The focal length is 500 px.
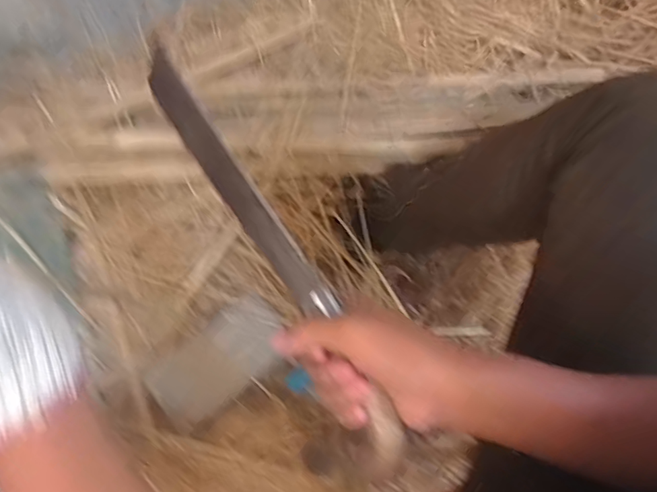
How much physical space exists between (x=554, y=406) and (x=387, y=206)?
1.225ft

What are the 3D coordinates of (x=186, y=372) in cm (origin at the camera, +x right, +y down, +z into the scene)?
(-21.1, 18.6, 72.3)

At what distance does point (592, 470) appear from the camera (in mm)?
352

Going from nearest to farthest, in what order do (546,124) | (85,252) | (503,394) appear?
(503,394)
(546,124)
(85,252)

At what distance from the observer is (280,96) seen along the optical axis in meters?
0.795

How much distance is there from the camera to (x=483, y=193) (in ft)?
1.891

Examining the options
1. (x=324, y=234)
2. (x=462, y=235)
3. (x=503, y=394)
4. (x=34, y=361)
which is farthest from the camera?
(x=324, y=234)

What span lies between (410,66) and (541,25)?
18.6 centimetres

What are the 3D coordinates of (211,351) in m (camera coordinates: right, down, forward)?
(-0.177, 0.159, 0.739)

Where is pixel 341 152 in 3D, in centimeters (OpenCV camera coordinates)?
(1.8, -13.9, 75.6)

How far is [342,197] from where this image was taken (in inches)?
27.59

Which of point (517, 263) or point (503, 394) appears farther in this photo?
point (517, 263)

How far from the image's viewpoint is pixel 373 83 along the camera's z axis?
2.648 ft

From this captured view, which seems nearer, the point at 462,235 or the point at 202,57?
the point at 462,235

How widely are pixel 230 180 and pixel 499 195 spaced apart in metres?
0.308

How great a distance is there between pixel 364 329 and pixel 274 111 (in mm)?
532

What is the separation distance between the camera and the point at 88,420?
0.735 feet

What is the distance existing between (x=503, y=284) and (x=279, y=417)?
365mm

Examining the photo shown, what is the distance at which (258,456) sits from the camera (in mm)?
698

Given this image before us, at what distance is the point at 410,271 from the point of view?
766 mm

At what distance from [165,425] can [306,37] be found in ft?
2.124

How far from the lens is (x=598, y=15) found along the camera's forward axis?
74.1 centimetres
